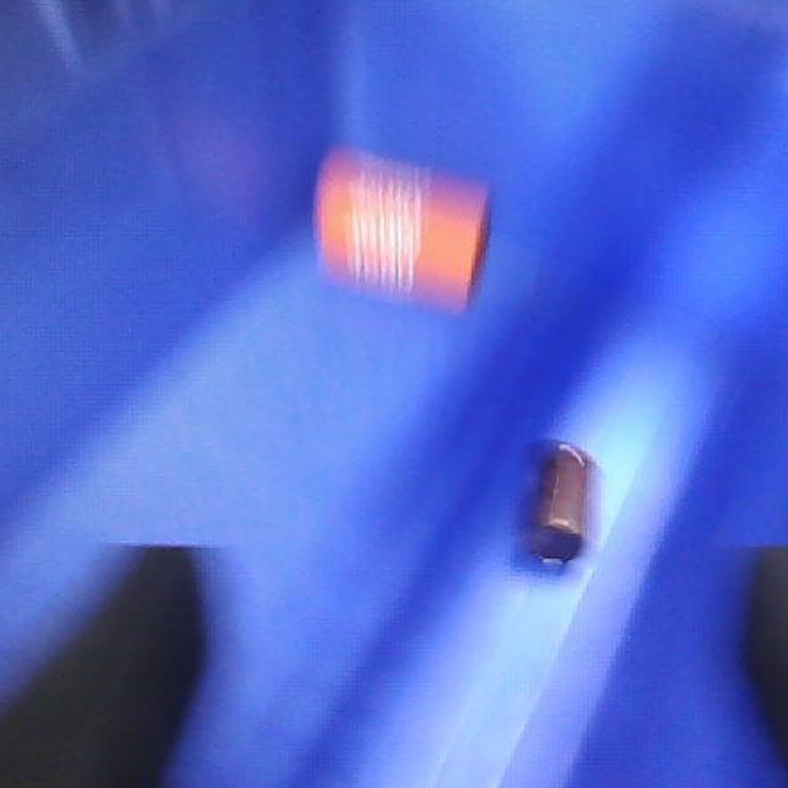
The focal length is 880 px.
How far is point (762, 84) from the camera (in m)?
0.367
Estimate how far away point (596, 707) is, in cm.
33.0
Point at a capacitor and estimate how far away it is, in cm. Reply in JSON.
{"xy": [557, 500], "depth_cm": 38.0}
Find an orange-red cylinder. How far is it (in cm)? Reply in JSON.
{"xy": [402, 228], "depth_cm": 44.8}
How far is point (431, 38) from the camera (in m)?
0.422
